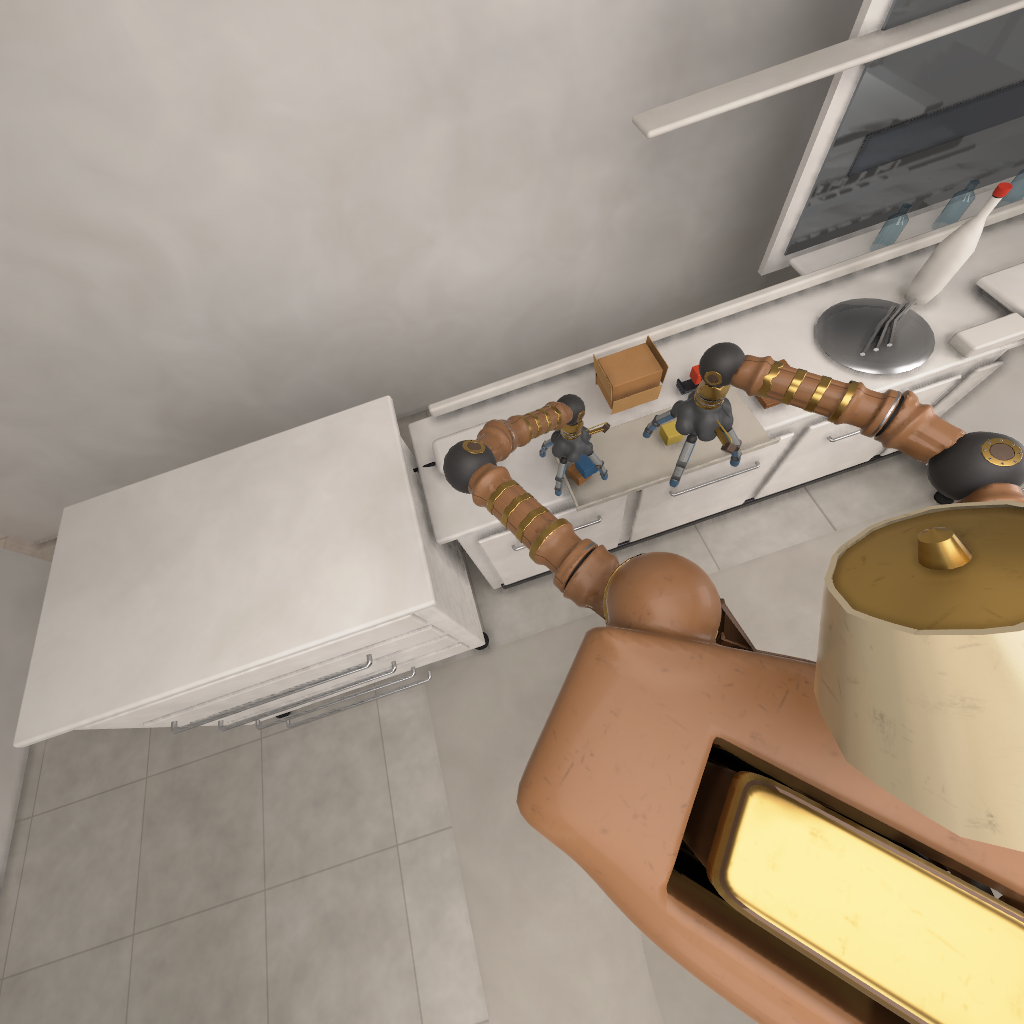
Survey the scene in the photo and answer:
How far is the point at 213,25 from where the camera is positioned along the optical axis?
125.0cm

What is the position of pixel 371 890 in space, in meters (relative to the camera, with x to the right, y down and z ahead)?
(-0.583, 1.570, 1.780)

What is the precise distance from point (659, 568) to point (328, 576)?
1.000 metres

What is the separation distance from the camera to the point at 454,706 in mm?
2029

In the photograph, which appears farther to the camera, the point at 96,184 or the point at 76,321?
the point at 76,321

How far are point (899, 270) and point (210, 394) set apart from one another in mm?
3204

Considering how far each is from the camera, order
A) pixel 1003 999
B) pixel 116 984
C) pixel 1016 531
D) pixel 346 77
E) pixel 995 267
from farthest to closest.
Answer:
pixel 116 984, pixel 995 267, pixel 346 77, pixel 1003 999, pixel 1016 531

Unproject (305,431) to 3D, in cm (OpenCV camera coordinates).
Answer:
(-71.4, -27.8, 148.4)

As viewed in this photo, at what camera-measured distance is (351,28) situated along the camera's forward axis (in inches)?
52.42

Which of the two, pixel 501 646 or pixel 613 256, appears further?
pixel 613 256

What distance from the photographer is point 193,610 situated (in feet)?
4.112

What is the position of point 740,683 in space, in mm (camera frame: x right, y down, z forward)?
(247, 185, 464)

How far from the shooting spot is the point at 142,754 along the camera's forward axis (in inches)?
85.14

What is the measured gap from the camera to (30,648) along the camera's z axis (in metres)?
2.418

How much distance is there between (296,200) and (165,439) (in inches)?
62.44

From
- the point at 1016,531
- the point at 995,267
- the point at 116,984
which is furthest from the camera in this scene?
the point at 116,984

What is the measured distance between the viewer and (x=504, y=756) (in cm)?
190.9

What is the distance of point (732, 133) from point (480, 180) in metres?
1.167

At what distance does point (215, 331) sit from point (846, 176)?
8.906 feet

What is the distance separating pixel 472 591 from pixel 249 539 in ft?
3.804

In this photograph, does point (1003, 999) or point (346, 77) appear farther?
point (346, 77)

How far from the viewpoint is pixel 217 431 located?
249.7 centimetres

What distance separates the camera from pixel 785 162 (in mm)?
2106
